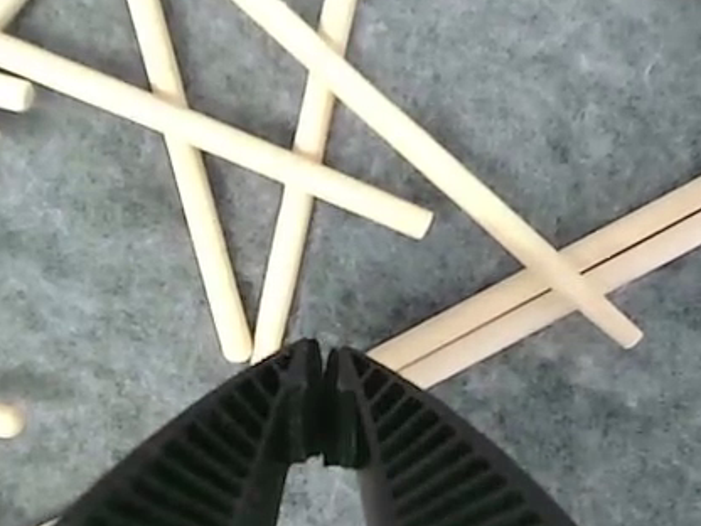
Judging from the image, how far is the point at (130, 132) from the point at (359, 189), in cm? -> 4.4 cm
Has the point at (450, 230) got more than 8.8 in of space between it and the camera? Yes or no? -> no
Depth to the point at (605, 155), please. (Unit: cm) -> 14.9 cm
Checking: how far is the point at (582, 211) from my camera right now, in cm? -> 14.9 cm
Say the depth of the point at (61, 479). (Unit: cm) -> 14.6 cm
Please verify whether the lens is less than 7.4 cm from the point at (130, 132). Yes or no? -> no
